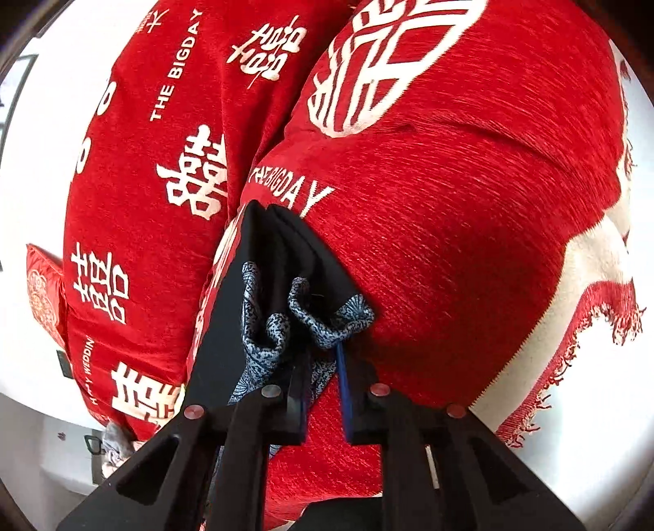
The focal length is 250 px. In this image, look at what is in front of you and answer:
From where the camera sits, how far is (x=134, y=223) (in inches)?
17.57

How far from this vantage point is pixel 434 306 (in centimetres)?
10.6

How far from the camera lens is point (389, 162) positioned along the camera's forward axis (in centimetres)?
13.6

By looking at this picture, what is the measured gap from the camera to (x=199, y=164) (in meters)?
0.419

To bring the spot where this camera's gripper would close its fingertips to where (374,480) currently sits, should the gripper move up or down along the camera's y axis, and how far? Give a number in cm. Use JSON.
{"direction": "down", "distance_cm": 7.7}

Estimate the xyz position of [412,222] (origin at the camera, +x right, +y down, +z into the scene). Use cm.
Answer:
(4.4, -2.7, 11.7)

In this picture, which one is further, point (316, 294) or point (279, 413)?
point (316, 294)

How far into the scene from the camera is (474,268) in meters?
0.097

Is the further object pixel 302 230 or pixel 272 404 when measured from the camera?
pixel 302 230

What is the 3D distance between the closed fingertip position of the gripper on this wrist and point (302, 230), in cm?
8.0

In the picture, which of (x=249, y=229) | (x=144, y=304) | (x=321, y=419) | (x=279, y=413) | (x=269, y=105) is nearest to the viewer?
(x=279, y=413)

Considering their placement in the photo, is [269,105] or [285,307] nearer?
[285,307]

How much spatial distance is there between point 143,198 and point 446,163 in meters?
0.564

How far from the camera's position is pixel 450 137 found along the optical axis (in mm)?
106

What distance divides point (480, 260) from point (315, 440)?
5.22 inches

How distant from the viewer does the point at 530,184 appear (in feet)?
0.255

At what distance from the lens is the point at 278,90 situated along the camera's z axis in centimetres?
35.2

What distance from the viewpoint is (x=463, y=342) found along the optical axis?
0.098 m

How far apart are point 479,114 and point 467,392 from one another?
0.138 metres

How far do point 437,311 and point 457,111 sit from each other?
107 mm

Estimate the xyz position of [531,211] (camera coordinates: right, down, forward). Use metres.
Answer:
(0.091, -0.029, 0.080)

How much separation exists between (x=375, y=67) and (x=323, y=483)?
316mm

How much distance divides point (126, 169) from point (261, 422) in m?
0.608

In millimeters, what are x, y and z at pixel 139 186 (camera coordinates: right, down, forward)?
(-397, -200, 419)

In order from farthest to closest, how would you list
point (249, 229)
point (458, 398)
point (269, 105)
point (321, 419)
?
point (269, 105), point (249, 229), point (321, 419), point (458, 398)

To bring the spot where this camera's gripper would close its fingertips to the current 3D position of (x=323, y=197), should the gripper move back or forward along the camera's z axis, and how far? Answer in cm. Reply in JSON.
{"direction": "forward", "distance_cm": 4.3}

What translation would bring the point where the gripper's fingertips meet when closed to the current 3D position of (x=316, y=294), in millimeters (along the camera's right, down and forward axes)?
(-4, -28, 6)
